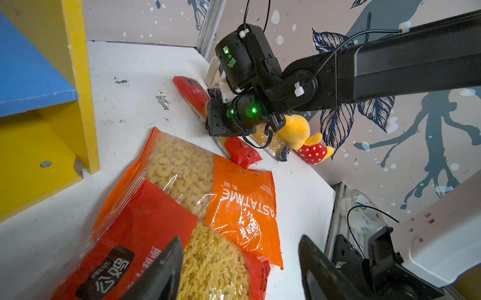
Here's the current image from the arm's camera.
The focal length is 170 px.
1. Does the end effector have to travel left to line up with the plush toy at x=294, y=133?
No.
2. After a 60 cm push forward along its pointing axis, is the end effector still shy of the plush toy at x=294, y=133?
No.
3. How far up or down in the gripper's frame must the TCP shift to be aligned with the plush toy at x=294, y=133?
Down: 10.0 cm.
